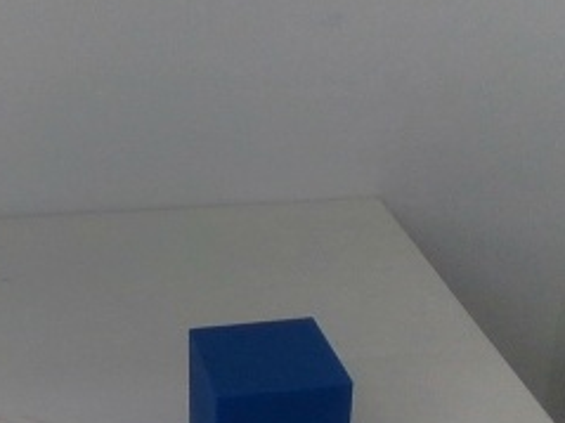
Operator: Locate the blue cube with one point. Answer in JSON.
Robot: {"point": [265, 412]}
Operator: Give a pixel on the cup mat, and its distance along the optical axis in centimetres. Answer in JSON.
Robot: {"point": null, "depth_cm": null}
